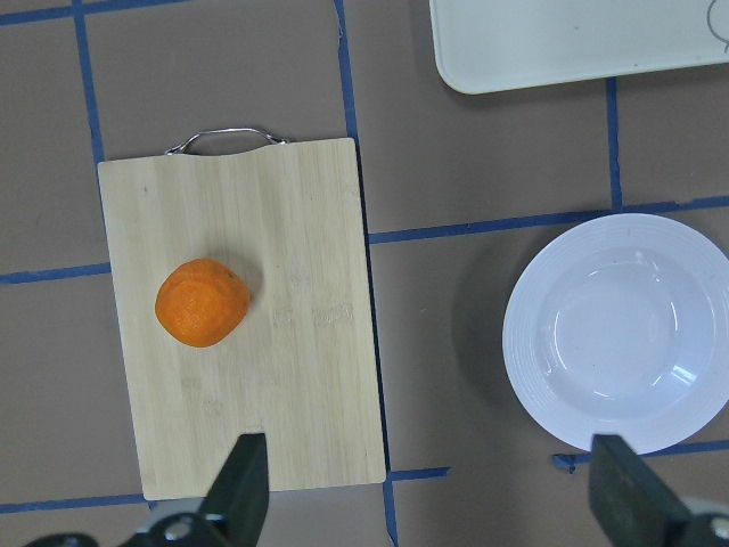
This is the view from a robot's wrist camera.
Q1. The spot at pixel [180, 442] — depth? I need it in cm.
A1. 52.4 cm

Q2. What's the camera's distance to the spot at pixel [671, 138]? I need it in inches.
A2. 19.3 in

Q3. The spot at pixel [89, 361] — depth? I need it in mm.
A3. 525 mm

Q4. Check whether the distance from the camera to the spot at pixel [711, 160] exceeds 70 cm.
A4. no

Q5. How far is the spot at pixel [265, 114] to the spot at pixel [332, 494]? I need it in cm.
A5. 37.8 cm

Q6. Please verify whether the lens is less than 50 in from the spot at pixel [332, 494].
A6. yes

